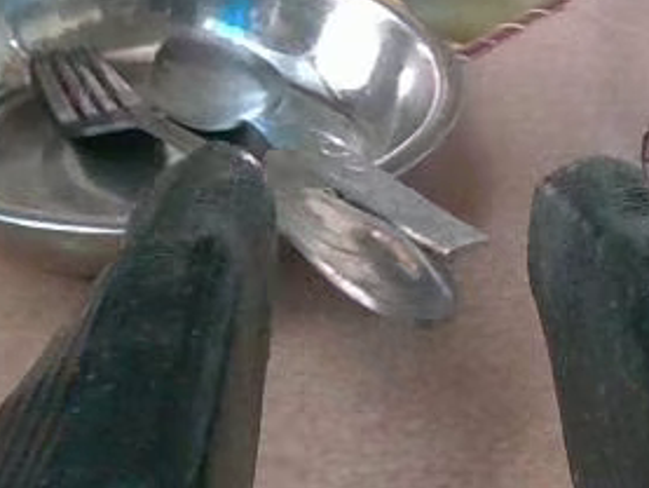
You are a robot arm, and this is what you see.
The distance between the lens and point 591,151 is 251 mm.
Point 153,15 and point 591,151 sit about 129 mm from each other.
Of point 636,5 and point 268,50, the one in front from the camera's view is point 268,50.
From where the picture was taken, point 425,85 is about 222 mm away.
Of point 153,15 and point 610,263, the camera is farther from point 153,15.
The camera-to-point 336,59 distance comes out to 253 mm.
